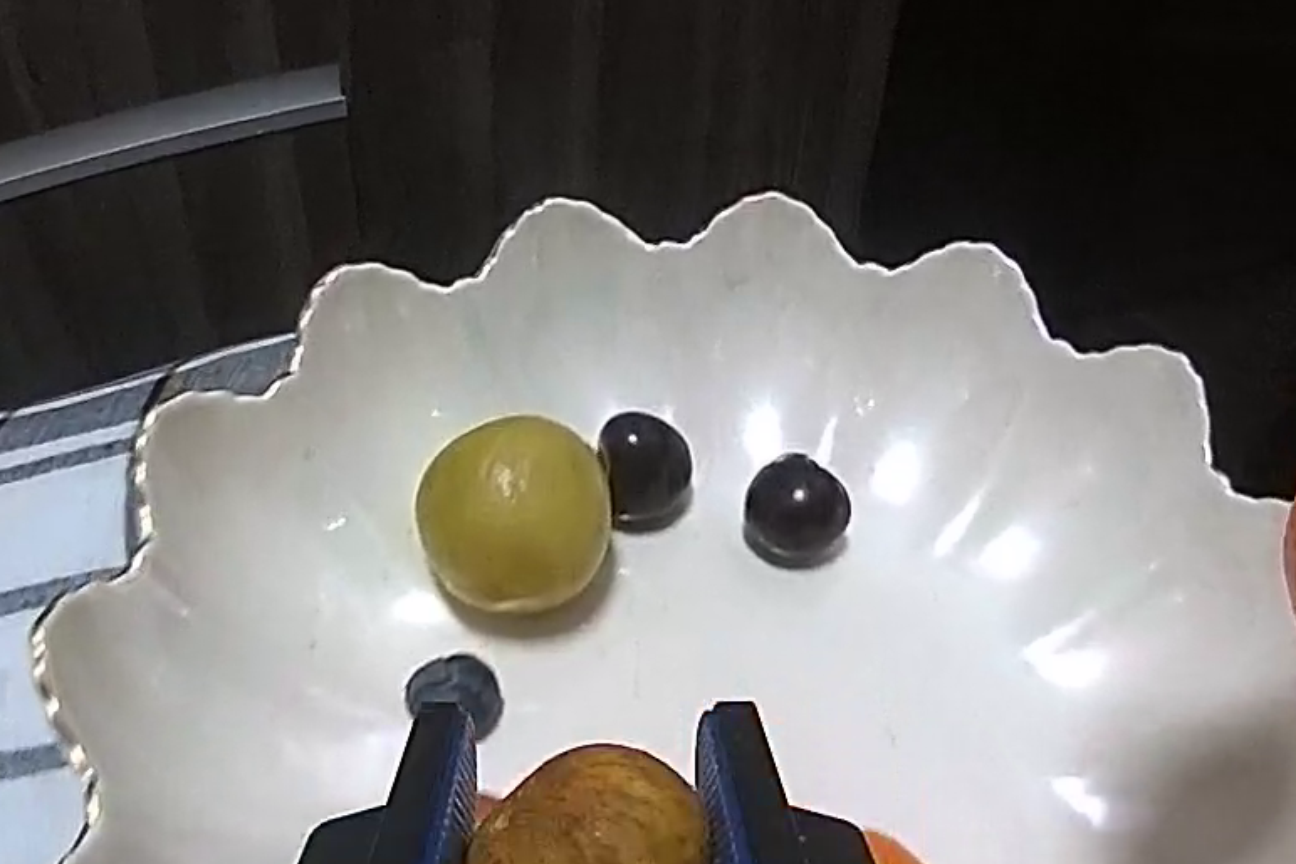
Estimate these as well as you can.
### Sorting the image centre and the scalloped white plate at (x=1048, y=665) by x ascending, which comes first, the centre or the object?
The centre.

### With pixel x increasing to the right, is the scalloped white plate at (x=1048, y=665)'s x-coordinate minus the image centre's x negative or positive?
Positive.

